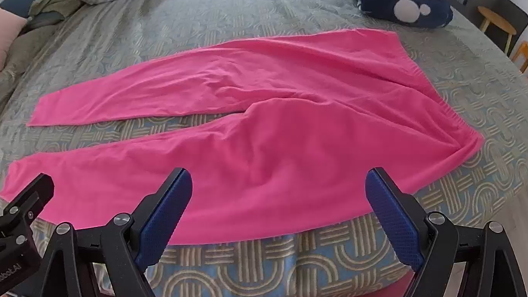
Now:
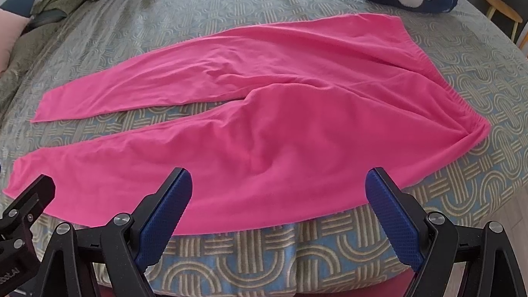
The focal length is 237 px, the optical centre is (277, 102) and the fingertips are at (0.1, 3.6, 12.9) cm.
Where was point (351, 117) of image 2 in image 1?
[348, 132]
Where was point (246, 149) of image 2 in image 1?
[245, 162]
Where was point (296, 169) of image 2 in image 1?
[294, 182]
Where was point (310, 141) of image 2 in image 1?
[308, 154]
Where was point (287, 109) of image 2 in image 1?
[286, 123]
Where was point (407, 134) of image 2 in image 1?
[402, 148]
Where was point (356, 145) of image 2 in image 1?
[353, 159]
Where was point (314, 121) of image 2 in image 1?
[312, 135]
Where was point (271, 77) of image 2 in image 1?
[271, 91]
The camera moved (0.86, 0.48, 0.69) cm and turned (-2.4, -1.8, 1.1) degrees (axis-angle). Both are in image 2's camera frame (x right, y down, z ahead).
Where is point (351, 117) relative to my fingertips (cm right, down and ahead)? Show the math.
Same point in image 1: (348, 132)
Lens distortion: small
Without the rotation = (348, 132) rotated by (2.4, 1.8, -1.1) degrees = (356, 121)
Parallax in x = 356 − 351 = 5 px, too small to triangulate
Depth by eye ≈ 26.8 cm
Right of the camera ≈ 8.7 cm
Down from the camera ≈ 1.8 cm
Offset = (right, down, depth) − fingertips = (8.7, 1.8, 26.8) − (0.1, 3.6, 12.9) = (8.6, -1.8, 13.9) cm
Would the fingertips close on that exact spot? no
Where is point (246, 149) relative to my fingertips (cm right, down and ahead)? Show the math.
Same point in image 1: (245, 162)
Lens distortion: small
Without the rotation = (245, 162) rotated by (2.4, 1.8, -1.1) degrees = (254, 152)
Parallax in x = 254 − 246 = 8 px, too small to triangulate
Depth by eye ≈ 25.9 cm
Right of the camera ≈ -3.5 cm
Down from the camera ≈ 5.3 cm
Offset = (right, down, depth) − fingertips = (-3.5, 5.3, 25.9) − (0.1, 3.6, 12.9) = (-3.6, 1.7, 13.0) cm
Would the fingertips close on that exact spot? no
